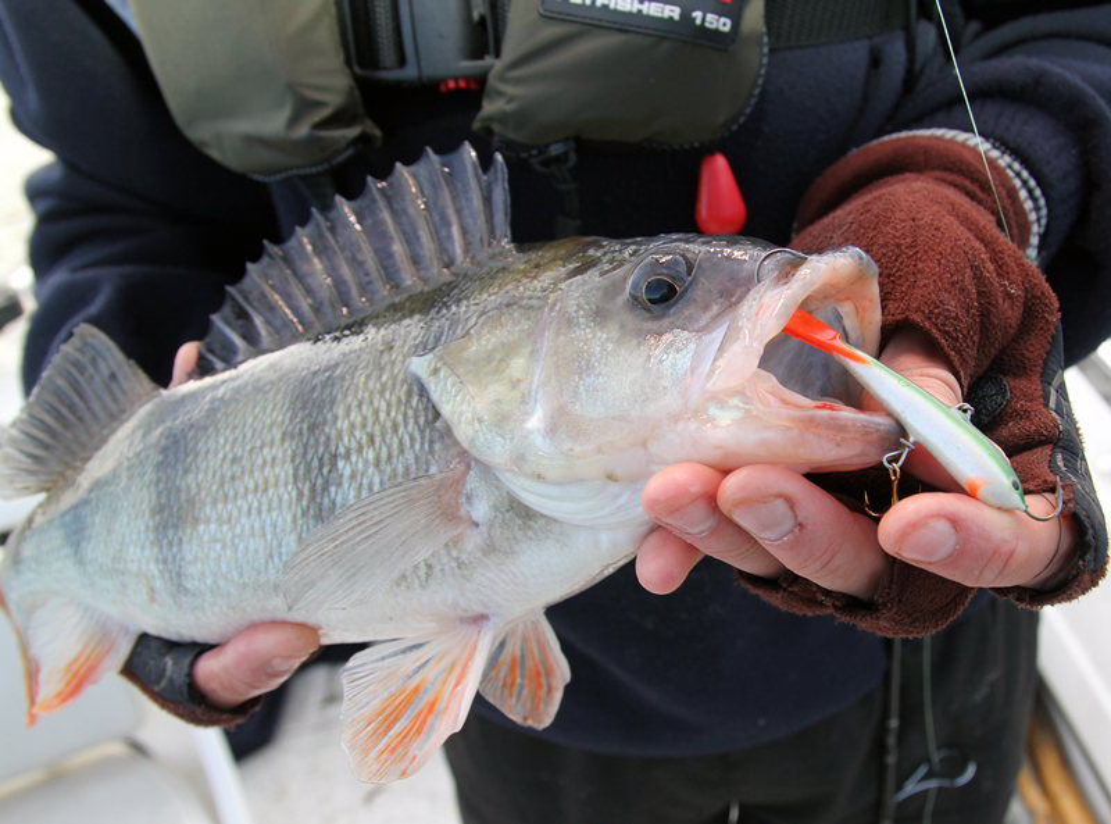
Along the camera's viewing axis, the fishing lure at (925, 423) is 20.8 cm out.
